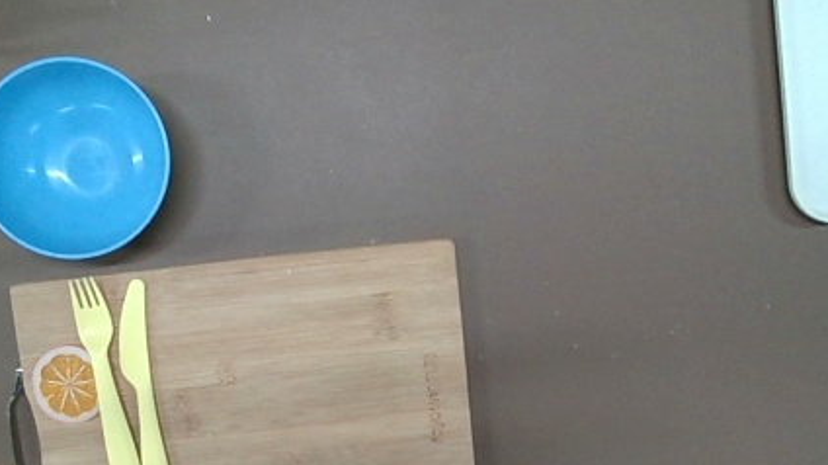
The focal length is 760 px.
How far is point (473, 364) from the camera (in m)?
0.58
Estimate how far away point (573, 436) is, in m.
0.59
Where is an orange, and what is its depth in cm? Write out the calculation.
Position in the image: (63, 385)
Edge pixels: (58, 348), (68, 420)
Size in the image = √((68 − 58)² + (420 − 348)²) = 73 px
True size ≈ 5.4 cm
Distance from the camera = focal length × true size ÷ size in the image = 760 × 5.4 ÷ 73 = 56.2 cm
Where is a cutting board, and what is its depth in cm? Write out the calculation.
Position in the image: (311, 368)
Edge pixels: (39, 437), (468, 392)
Size in the image = √((468 − 39)² + (437 − 392)²) = 431 px
True size ≈ 32.1 cm
Distance from the camera = focal length × true size ÷ size in the image = 760 × 32.1 ÷ 431 = 56.6 cm
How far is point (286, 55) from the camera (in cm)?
55.6
